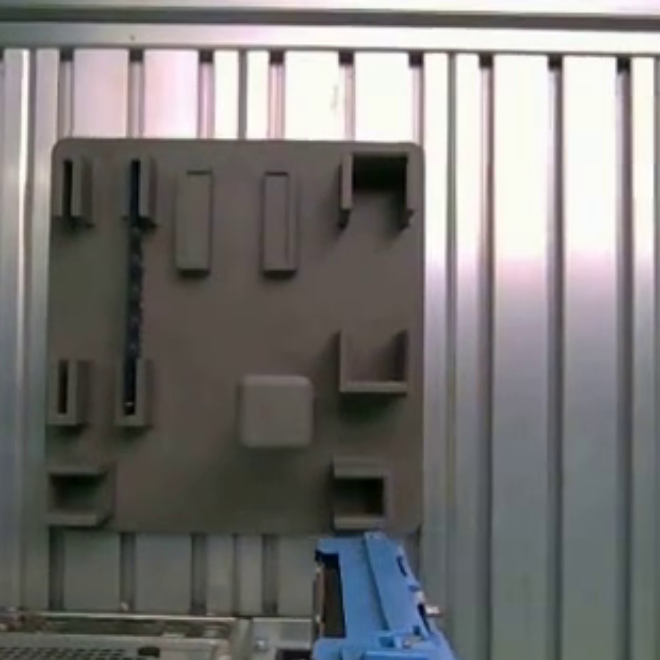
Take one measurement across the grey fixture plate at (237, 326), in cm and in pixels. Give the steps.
Real size: about 21.3 cm
Edge pixels: (233, 530), (239, 143)
Size in the image = sqrt((239 - 233)^2 + (530 - 143)^2) = 387 px
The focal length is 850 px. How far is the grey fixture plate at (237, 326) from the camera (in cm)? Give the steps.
Depth = focal length * real size / size in the image = 850 * 21.3 / 387 = 46.8 cm
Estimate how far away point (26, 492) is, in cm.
46.7
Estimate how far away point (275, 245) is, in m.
0.456
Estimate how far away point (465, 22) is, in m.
0.479
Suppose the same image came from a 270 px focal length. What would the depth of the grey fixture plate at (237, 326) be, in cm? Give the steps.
Depth = focal length * real size / size in the image = 270 * 21.3 / 387 = 14.9 cm
